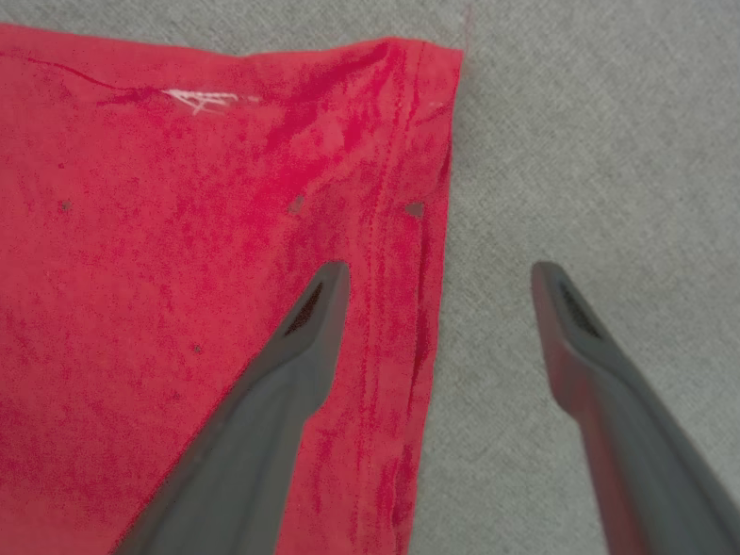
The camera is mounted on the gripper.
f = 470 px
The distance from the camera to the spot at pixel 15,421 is seventeen centimetres.
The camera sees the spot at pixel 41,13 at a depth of fourteen centimetres.
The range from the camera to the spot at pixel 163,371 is seventeen centimetres.
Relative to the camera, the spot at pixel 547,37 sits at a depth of fifteen centimetres.
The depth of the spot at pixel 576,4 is fifteen centimetres.
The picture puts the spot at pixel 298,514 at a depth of eighteen centimetres.
